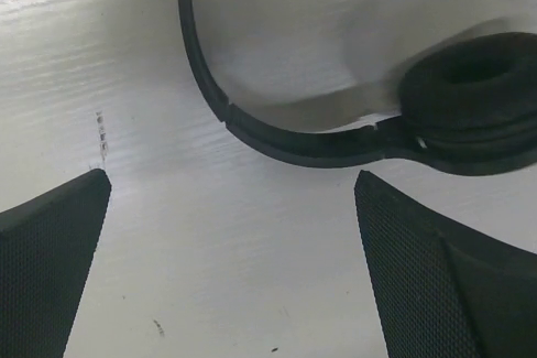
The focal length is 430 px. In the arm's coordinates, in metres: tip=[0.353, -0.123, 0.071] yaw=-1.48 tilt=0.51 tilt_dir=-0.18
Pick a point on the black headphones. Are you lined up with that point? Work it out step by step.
Black headphones: at (490, 104)
Going straight down, the gripper lands at: (215, 117)
Offset right in the picture: about 0.102 m
Offset up in the picture: about 0.019 m
Picture right, in the arm's axes = (cos(yaw), sin(yaw)) = (cos(-1.48), sin(-1.48)) = (0.091, -0.996)
Picture up, in the arm's axes = (-sin(yaw), cos(yaw)) = (0.996, 0.091)
Move = offset right * picture right + offset up * picture up = 0.102 * (0.091, -0.996) + 0.019 * (0.996, 0.091) = (0.028, -0.100) m
New position = tip + move = (0.353, -0.123) + (0.028, -0.100) = (0.381, -0.223) m
Distance to move = sqrt(0.028^2 + (-0.100)^2) = 0.104 m
Lined up (within 0.02 m)? 0.104 >= 0.02, so no
